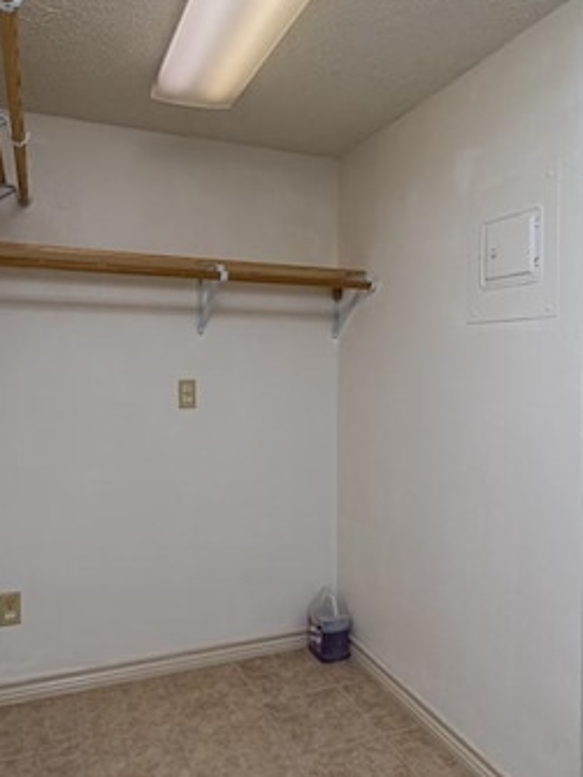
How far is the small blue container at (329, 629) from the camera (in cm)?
258.6
